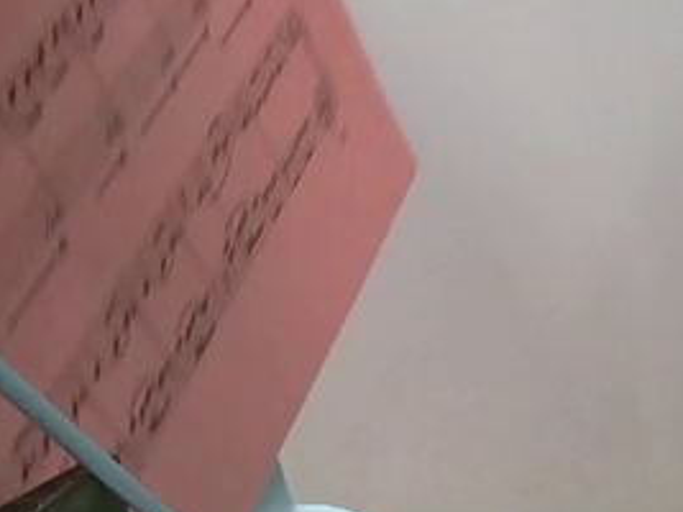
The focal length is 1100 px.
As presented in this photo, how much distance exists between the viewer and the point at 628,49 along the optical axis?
637mm

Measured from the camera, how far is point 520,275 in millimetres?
731

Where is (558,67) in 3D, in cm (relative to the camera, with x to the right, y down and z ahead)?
(13.2, -11.3, 65.6)

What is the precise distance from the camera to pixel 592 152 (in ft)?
2.211

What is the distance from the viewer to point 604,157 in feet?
2.204

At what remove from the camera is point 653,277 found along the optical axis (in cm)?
70.1

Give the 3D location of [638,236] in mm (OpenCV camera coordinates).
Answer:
(191, -12, 690)

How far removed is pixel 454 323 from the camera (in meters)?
0.766

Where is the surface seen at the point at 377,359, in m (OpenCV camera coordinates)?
(0.029, 0.076, 0.802)

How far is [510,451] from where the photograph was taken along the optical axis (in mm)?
803

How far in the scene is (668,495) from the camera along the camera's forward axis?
777 millimetres

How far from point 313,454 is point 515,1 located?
1.298 feet

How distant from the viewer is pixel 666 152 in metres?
0.658
